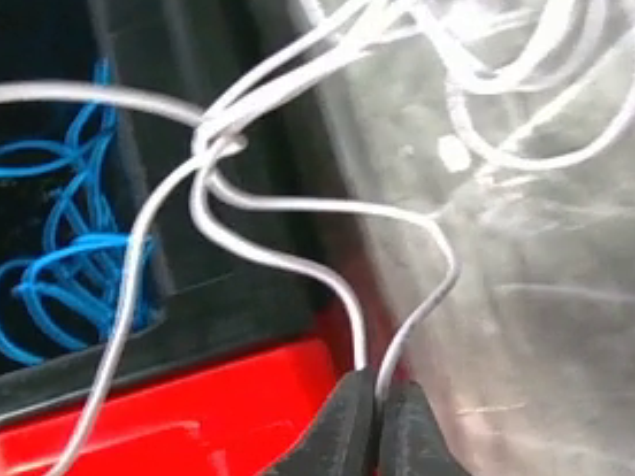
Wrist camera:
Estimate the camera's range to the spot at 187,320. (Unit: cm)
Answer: 18.7 cm
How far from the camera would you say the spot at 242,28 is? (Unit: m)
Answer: 0.219 m
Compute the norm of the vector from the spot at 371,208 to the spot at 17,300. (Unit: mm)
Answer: 169 mm
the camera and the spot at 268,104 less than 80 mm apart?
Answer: no
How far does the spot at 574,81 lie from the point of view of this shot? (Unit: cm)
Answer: 15.1 cm
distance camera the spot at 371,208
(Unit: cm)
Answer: 20.1 cm
